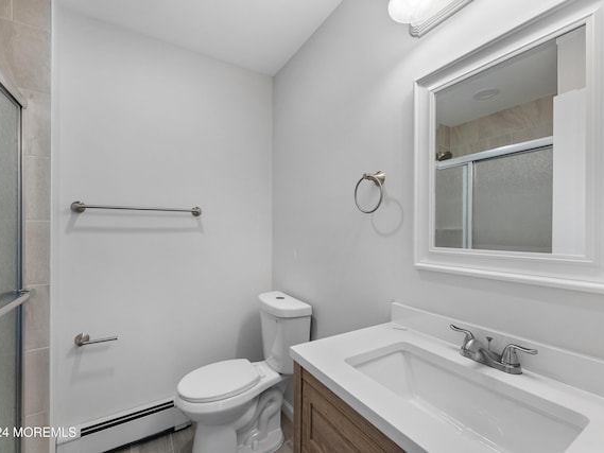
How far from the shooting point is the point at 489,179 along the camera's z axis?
84cm

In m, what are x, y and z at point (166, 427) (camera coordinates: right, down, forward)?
(-0.80, 1.18, 1.68)

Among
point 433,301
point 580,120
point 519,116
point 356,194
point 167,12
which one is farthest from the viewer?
point 167,12

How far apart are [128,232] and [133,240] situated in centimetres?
5

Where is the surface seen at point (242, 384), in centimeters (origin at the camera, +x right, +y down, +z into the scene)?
(-29, 77, 138)

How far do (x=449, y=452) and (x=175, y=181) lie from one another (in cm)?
177

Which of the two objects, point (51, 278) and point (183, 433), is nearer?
point (51, 278)

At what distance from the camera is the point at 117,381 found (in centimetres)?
160

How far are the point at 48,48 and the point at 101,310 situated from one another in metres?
1.29

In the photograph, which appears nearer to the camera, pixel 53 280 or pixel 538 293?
pixel 538 293

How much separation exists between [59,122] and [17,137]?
30cm

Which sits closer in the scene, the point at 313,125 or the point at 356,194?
the point at 356,194

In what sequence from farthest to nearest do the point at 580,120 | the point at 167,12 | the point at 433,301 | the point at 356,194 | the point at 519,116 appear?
the point at 167,12
the point at 356,194
the point at 433,301
the point at 519,116
the point at 580,120

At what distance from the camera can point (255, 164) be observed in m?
2.02

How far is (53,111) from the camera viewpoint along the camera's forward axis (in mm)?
1325

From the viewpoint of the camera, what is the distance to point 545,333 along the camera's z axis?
69cm

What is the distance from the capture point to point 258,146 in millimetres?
2028

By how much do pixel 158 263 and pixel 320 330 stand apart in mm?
1033

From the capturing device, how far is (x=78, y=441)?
147cm

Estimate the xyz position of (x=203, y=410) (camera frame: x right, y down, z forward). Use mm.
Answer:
(-436, 815, 1260)

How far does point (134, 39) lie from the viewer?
64.9 inches

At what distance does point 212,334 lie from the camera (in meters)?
1.86

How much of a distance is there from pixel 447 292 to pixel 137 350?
1681 mm
